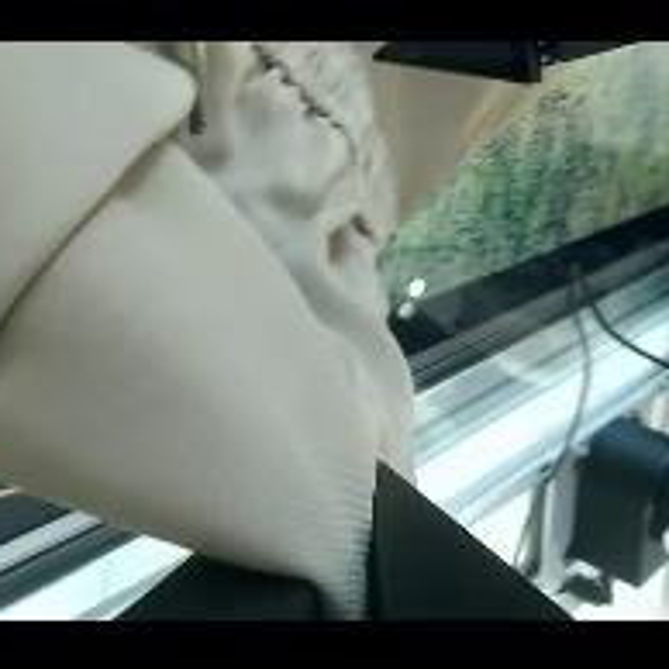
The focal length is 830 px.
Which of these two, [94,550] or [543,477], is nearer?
[94,550]

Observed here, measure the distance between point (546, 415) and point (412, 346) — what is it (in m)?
0.206

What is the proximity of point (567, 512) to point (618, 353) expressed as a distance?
0.512 ft

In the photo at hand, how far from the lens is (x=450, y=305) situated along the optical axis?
57.9 centimetres

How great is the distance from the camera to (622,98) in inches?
26.21

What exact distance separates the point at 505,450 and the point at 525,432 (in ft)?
0.093

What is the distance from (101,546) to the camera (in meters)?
0.422

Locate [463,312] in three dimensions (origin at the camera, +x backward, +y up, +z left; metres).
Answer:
(-0.593, 0.016, -0.092)

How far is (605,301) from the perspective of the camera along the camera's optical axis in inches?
29.01

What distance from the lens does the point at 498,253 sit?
607mm

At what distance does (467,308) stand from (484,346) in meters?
0.041

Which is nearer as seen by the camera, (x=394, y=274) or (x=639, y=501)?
(x=394, y=274)

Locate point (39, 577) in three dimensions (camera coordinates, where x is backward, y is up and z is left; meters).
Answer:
(-0.400, -0.119, 0.144)

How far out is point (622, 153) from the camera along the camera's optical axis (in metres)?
0.692

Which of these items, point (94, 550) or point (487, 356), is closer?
point (94, 550)

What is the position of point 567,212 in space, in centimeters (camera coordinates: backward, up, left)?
(-65.8, 9.7, -18.3)

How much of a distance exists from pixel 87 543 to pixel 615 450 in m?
0.503

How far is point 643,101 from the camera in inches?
27.15

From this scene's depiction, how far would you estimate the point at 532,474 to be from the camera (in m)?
0.717

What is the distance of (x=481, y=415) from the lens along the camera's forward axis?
635mm

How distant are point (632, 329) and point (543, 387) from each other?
152 millimetres
